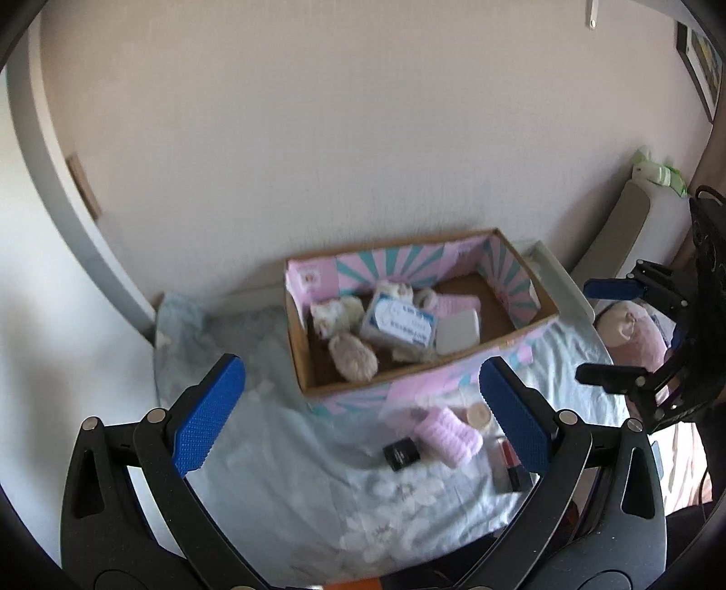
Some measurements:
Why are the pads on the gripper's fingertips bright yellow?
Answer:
They're blue, not yellow.
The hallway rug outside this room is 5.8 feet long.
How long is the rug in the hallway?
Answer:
5.8 feet
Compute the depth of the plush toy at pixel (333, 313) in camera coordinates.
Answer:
341 mm.
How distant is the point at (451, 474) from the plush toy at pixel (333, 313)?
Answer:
244 mm.
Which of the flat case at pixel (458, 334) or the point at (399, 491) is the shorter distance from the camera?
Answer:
The point at (399, 491).
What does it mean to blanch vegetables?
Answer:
Boil them briefly, then chill in ice water.
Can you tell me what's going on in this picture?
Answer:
A gripper hovers over a bed or table with a pale blue floral cover, where an open patterned box holds soft bundles and a labelled packet, with a few small items lying in front of it.
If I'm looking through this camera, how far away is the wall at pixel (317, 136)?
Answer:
236 mm.
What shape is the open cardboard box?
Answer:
Rectangular
